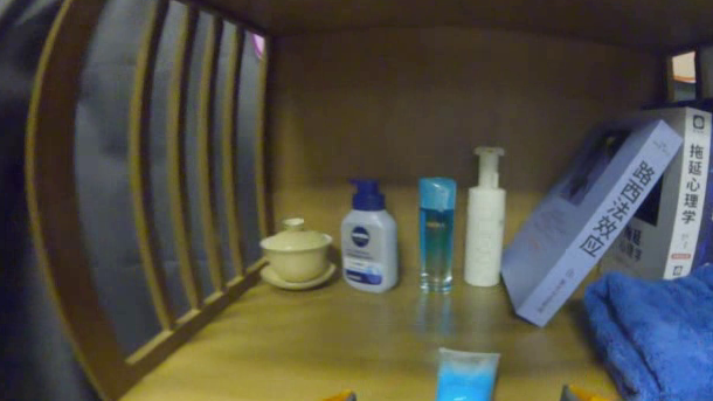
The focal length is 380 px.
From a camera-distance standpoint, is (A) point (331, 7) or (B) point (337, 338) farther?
(A) point (331, 7)

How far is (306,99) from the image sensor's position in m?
0.493

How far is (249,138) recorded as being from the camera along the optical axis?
1.633 feet

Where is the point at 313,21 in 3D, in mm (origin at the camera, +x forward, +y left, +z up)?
(440, 70, 261)

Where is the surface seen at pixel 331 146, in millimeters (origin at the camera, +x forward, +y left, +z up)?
(495, 35, 80)

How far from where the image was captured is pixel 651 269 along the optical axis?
28.7 centimetres

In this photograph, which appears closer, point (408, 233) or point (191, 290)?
point (191, 290)

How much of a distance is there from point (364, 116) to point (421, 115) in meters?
0.072

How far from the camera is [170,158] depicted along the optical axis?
0.342m

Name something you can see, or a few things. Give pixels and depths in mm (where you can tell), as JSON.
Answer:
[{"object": "folded blue towel", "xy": [700, 345], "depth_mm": 151}, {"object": "white pump bottle", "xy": [486, 218], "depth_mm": 405}, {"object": "clear blue bottle", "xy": [438, 232]}, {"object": "saucer", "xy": [312, 283], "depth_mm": 430}, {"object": "blue tube", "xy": [463, 400], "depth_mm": 173}, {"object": "white-and-blue bottle", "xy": [368, 236], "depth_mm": 405}]

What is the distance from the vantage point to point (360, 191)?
1.338ft

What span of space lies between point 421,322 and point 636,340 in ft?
0.652

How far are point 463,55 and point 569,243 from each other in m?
0.298

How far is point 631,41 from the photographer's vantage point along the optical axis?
357mm

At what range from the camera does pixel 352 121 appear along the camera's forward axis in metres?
0.483

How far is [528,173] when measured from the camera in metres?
0.438

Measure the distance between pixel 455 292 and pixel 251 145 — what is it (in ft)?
1.103

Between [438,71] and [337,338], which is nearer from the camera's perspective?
[337,338]
